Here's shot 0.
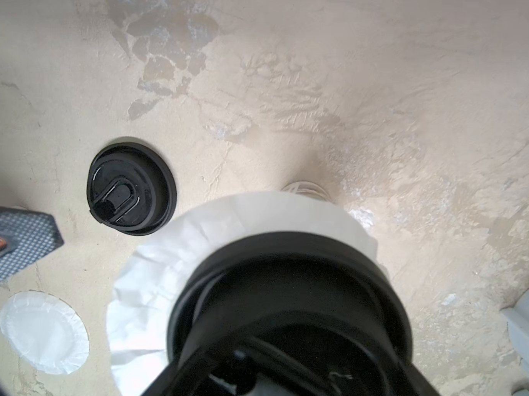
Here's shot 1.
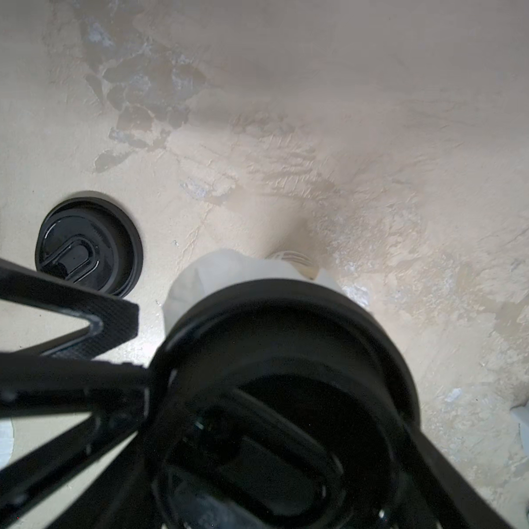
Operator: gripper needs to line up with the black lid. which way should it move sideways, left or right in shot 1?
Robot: left
